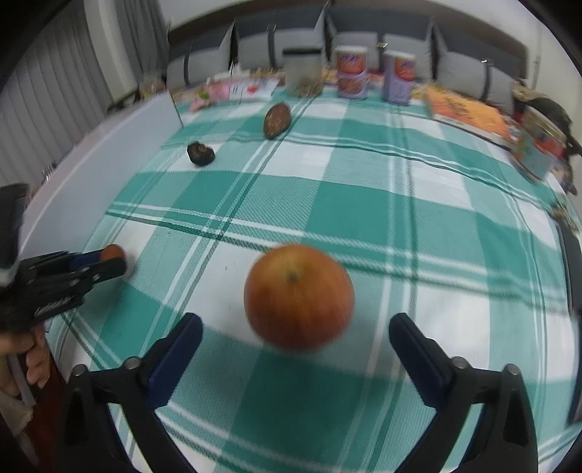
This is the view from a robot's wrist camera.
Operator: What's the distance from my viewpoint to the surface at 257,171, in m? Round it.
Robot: 0.26 m
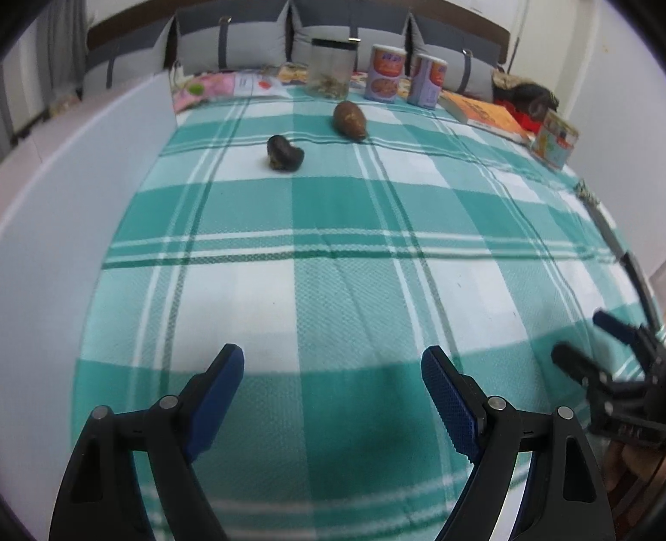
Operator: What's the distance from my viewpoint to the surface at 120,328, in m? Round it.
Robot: 0.13 m
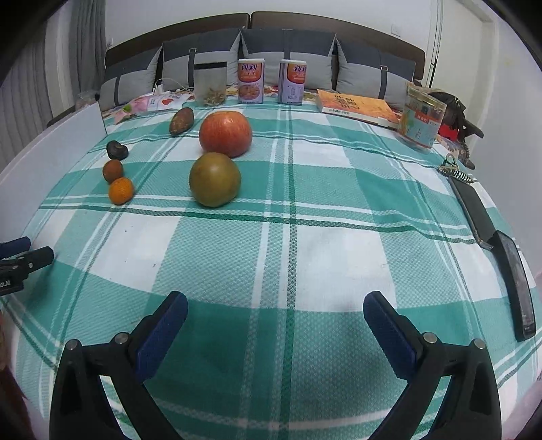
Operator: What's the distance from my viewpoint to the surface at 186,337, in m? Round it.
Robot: 0.11 m
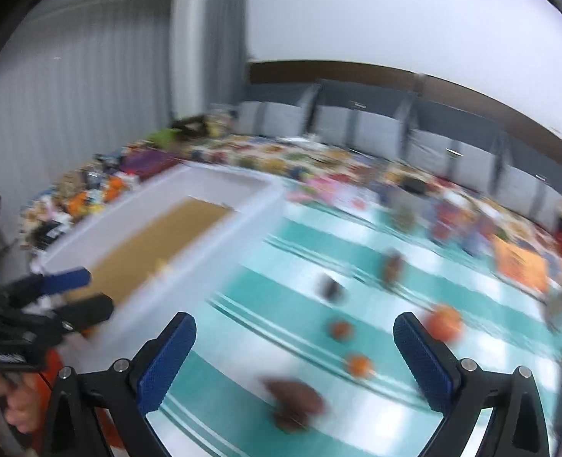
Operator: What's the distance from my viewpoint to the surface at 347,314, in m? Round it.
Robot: 0.33 m
